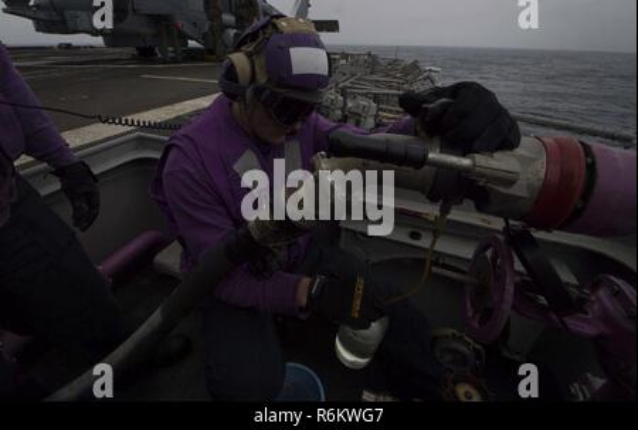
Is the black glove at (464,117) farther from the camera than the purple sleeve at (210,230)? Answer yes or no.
No
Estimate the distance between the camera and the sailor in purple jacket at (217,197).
113.5 centimetres
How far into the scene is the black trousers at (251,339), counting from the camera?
119.2 centimetres
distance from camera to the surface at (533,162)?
65.3 centimetres
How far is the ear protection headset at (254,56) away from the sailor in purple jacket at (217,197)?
39.8 centimetres
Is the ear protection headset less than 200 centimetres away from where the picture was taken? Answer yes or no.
Yes
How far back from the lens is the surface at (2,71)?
122.7 centimetres
